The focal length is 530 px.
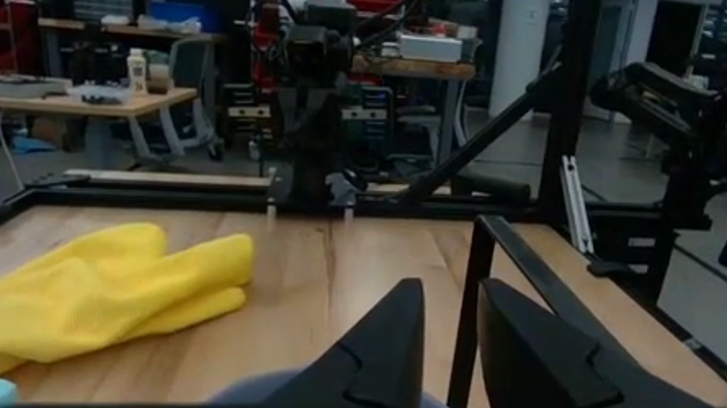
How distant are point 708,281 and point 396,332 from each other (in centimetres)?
332.0

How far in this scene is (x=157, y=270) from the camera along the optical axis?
0.465 meters

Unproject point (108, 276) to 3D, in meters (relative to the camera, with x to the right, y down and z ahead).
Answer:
(-0.212, 0.061, 0.461)

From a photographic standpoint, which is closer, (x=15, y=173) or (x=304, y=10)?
(x=304, y=10)

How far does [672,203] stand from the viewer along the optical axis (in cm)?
81.3

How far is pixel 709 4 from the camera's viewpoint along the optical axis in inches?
178.64

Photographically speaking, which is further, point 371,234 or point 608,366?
point 371,234

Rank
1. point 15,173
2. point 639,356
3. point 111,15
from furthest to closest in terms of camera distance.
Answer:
point 111,15 → point 15,173 → point 639,356

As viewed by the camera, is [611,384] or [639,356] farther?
[639,356]

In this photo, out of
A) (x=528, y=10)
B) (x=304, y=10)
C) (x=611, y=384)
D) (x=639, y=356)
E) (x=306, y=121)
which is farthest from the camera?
(x=528, y=10)

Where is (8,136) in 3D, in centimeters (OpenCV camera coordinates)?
(-228.4, -43.6, 363.8)

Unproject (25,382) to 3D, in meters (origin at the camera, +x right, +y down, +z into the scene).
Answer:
(-0.235, 0.125, 0.386)

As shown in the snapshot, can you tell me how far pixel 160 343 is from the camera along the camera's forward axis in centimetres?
44.1

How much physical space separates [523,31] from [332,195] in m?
4.589

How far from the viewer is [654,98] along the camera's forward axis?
76.7 cm

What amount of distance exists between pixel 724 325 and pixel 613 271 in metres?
2.219

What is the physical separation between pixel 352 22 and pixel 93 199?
0.433m

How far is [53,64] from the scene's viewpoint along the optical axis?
3.847 m

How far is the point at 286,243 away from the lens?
2.173 feet

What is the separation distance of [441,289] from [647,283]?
17.81 inches

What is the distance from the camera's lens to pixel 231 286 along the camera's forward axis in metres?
0.506

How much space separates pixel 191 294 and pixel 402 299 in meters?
0.406

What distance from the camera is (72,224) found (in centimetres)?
68.0
